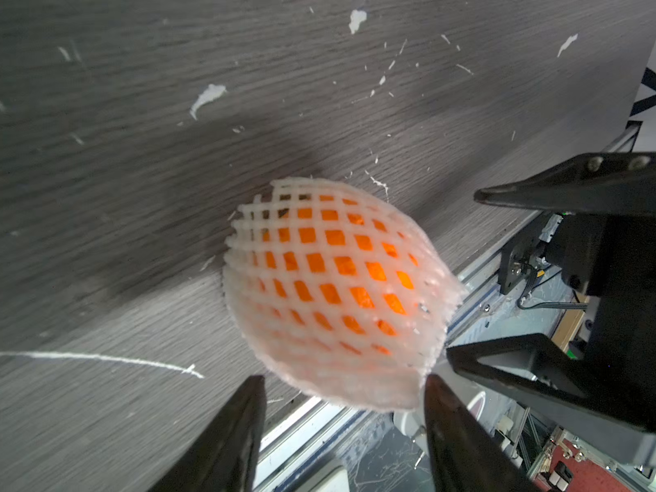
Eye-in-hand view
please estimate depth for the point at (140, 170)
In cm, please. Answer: Approx. 9.9 cm
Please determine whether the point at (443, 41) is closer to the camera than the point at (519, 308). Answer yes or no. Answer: Yes
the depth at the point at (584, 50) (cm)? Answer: Approx. 24.8 cm
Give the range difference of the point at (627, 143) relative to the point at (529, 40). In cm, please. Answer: Approx. 24.6 cm
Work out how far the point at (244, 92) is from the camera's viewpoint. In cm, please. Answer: Approx. 10.7 cm
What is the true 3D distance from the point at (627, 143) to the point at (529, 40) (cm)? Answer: Approx. 43.6 cm
